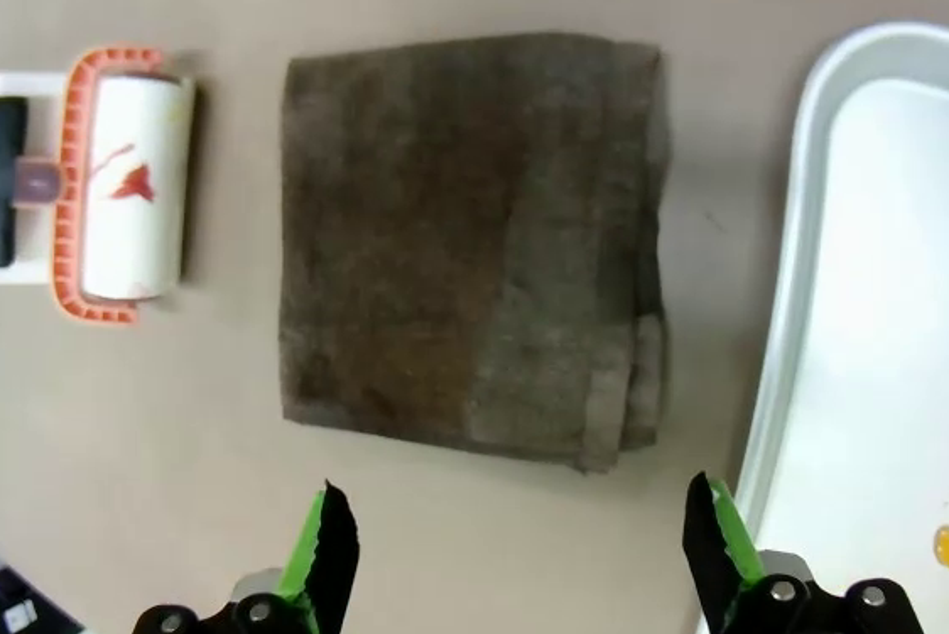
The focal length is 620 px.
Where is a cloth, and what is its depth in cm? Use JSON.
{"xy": [463, 235], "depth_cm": 23.6}
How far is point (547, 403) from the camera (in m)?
0.23
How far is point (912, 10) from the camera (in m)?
0.18
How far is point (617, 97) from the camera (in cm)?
20.6
